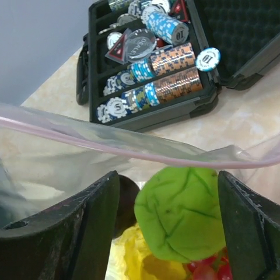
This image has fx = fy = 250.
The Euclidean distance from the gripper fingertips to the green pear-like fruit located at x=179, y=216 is 1.1 inches.
